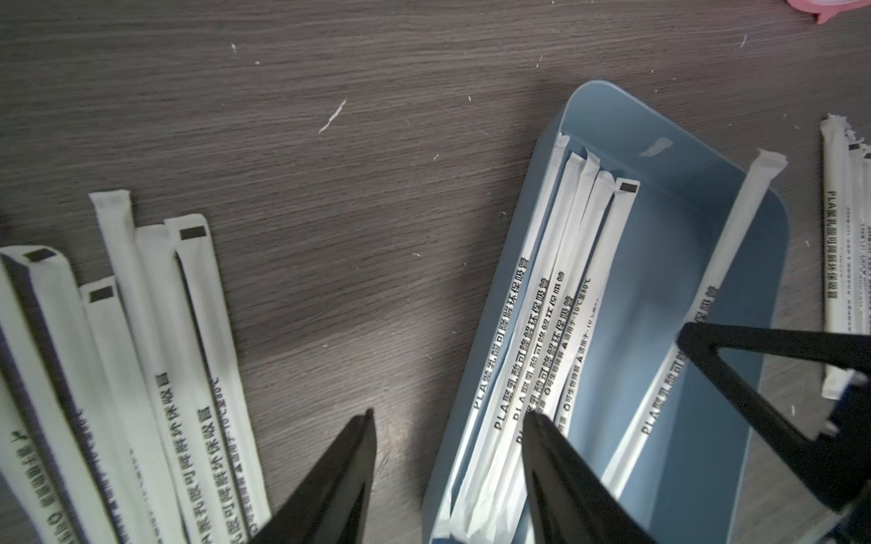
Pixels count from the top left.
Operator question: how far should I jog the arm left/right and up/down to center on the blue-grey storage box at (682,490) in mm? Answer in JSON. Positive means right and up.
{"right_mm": 163, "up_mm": -133}

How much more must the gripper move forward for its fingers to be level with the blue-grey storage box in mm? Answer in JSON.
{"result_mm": 56}

